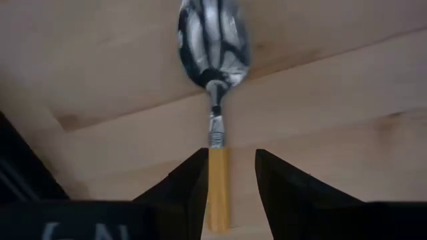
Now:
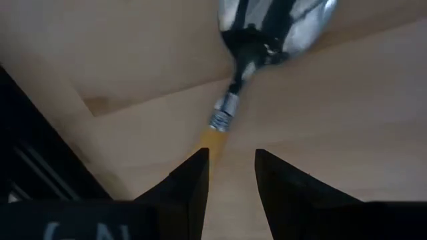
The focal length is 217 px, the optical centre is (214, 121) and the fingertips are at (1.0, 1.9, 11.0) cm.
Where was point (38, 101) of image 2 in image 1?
[13, 119]
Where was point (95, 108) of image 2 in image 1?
[66, 125]
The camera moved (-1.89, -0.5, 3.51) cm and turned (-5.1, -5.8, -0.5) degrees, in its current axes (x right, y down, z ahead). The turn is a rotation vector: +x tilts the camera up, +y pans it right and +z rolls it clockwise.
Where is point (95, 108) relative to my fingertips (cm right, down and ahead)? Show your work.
In image 1: (66, 125)
Lens distortion: small
With the camera's turn undone = (66, 125) rotated by (5.1, 5.8, 0.5) degrees = (96, 105)
Disparity in y = 105 − 108 = -3 px, too small to triangulate
Depth by eye ≈ 14.5 cm
Right of the camera ≈ -8.1 cm
Down from the camera ≈ -0.9 cm
Offset = (right, down, depth) − fingertips = (-8.1, -0.9, 14.5) − (1.0, 1.9, 11.0) = (-9.1, -2.8, 3.5) cm
Between the fingers? no
